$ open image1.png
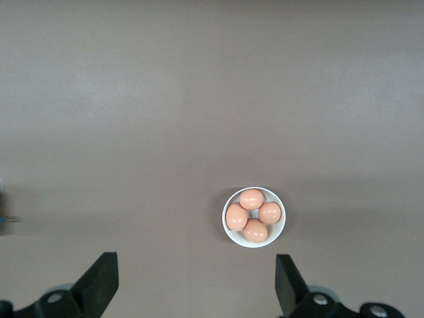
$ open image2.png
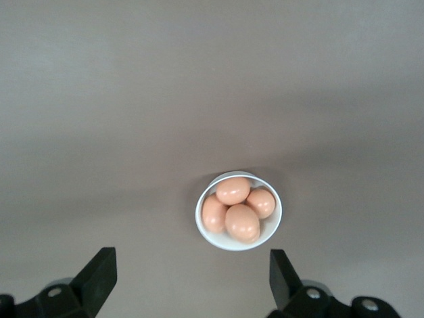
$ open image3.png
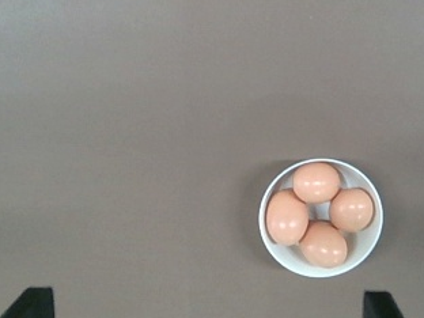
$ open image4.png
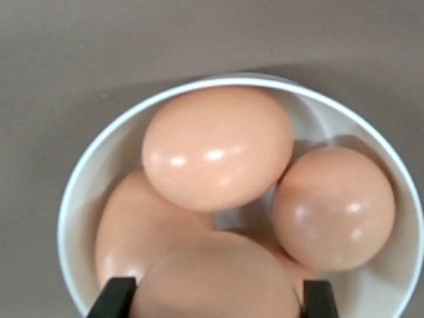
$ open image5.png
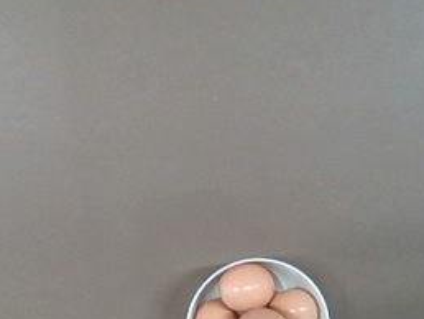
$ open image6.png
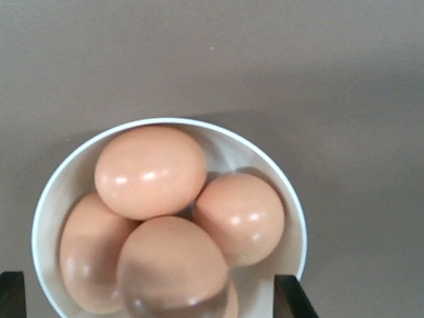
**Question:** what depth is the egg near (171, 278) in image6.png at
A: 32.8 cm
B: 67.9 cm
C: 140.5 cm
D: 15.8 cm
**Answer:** D

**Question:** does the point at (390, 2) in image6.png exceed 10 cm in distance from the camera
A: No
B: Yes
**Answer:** B

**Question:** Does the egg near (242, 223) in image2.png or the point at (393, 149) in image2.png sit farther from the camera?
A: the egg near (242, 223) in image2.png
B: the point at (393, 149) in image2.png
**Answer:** B

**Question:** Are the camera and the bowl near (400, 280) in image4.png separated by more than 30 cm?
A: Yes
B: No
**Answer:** B

